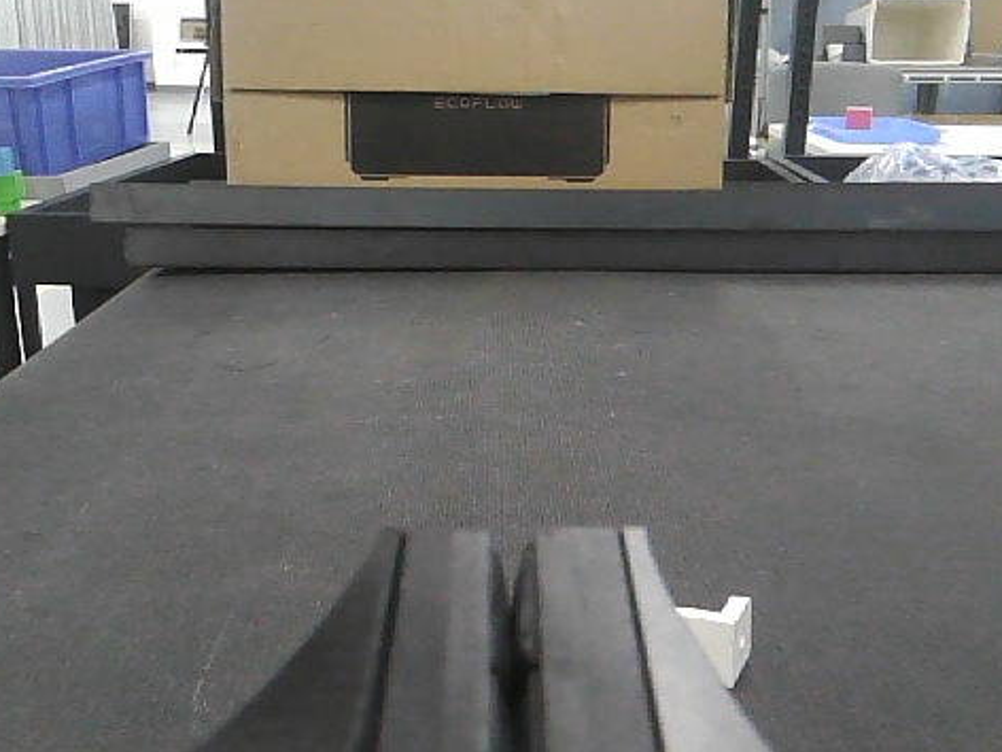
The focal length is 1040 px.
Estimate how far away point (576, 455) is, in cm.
57.4
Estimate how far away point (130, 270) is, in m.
1.310
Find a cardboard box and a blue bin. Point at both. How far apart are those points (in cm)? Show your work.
Cardboard box: at (531, 69), depth ≈ 93.4 cm
Blue bin: at (71, 107), depth ≈ 155.2 cm
Offset across the image ≈ 66.3 cm
Depth offset = 155.2 - 93.4 = 61.8 cm
Total distance = √(offset across the image² + depth offset²) = √(66.3² + 61.8²) = 90.6 cm
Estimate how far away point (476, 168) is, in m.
0.954
